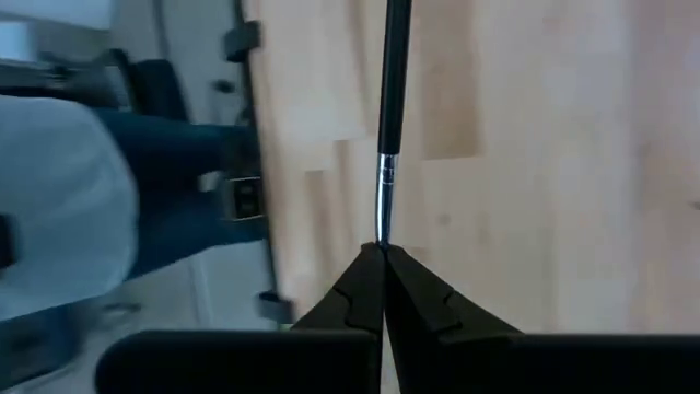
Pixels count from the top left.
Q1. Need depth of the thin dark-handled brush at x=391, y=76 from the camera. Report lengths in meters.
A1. 0.092

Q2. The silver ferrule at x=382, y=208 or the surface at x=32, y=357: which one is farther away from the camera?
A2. surface at x=32, y=357

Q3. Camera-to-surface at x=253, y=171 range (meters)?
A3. 0.385

